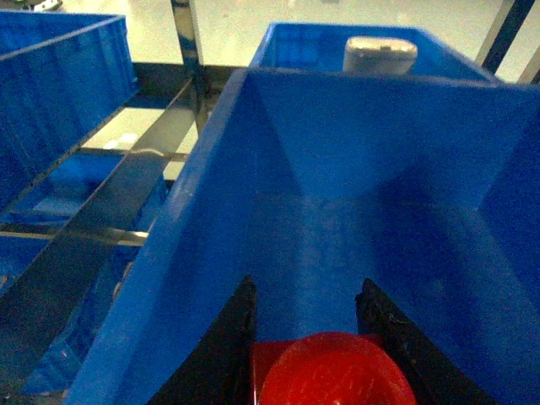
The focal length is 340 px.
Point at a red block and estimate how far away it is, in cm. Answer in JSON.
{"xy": [333, 371], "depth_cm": 6.1}
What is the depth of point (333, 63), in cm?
75.7
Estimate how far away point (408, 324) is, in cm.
7.8
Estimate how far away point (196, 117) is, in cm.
79.6
